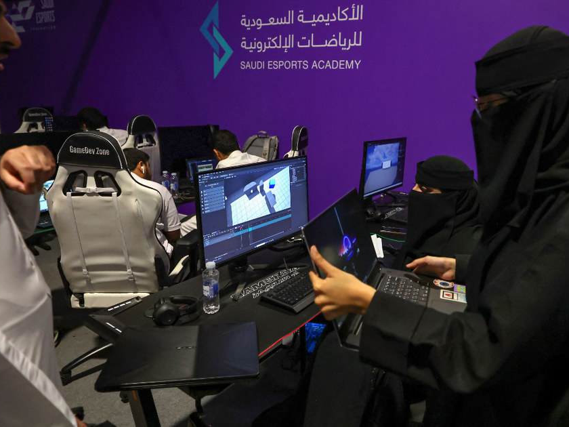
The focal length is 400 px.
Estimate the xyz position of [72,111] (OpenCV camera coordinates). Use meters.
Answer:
(-3.58, -1.72, 6.56)

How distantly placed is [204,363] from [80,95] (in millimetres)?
6493

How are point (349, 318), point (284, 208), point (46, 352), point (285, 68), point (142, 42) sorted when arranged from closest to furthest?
point (46, 352) < point (349, 318) < point (284, 208) < point (285, 68) < point (142, 42)

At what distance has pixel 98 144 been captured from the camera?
196cm

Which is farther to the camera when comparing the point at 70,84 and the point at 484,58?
the point at 70,84

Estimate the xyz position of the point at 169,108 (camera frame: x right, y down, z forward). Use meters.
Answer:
(-1.58, -1.45, 5.44)

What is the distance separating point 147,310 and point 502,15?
3.50 m

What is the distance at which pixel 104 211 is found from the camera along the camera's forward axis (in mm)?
2056

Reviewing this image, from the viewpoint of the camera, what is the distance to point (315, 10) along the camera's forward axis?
410cm

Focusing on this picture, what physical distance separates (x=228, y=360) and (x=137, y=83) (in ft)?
17.7

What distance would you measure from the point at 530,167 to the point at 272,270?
1.13 m

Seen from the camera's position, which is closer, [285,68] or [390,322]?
[390,322]

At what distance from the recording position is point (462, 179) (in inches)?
79.9

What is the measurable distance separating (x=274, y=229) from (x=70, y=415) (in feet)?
4.16

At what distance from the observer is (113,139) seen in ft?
6.54

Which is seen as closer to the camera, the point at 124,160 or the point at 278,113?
the point at 124,160

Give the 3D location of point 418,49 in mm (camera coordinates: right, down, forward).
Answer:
(1211, -1488, 3727)

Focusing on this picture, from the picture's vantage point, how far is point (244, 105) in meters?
4.84

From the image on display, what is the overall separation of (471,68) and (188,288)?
10.3 feet

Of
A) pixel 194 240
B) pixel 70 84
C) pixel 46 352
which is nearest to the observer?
pixel 46 352

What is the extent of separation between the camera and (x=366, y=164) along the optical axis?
278cm

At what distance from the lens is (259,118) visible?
478 cm

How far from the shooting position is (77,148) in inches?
77.8
